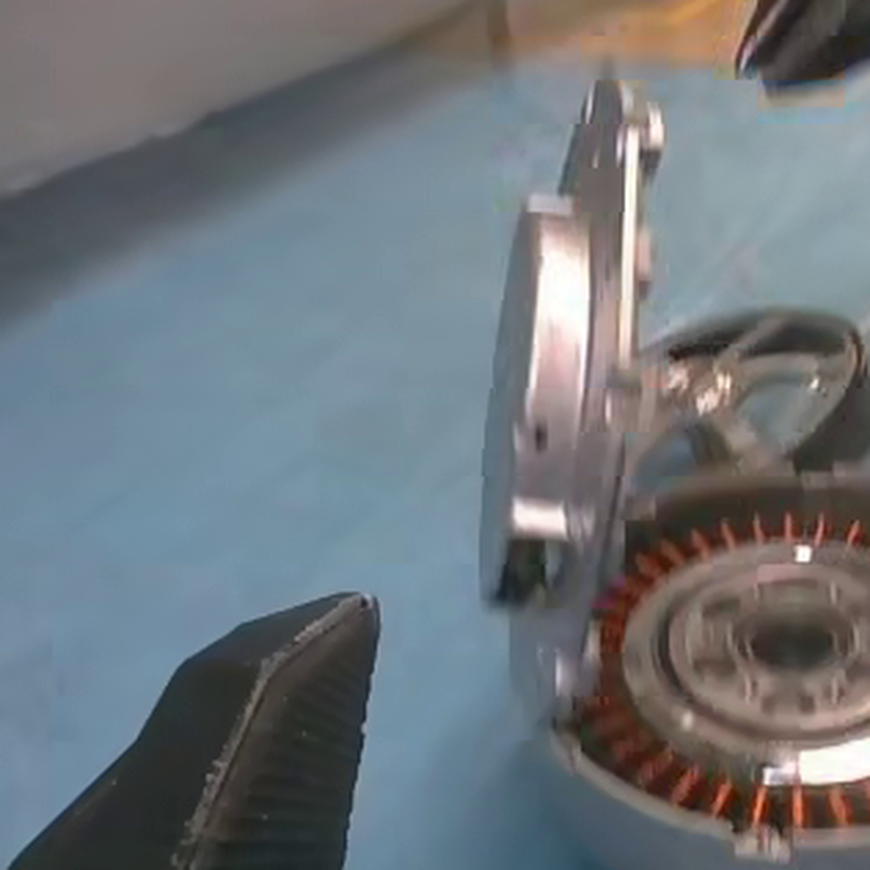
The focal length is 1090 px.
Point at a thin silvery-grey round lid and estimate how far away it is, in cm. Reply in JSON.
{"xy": [565, 395], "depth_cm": 13.2}
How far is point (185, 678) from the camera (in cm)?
8.0
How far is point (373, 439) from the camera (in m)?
0.314
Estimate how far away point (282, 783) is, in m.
0.079
